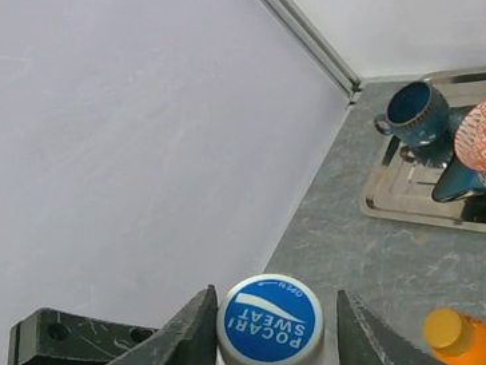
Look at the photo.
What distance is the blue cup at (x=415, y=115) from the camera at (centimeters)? 76.2
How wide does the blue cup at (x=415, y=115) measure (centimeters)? 8.2
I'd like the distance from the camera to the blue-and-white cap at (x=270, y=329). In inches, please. 5.4
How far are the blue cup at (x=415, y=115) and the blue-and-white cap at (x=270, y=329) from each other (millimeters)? 682
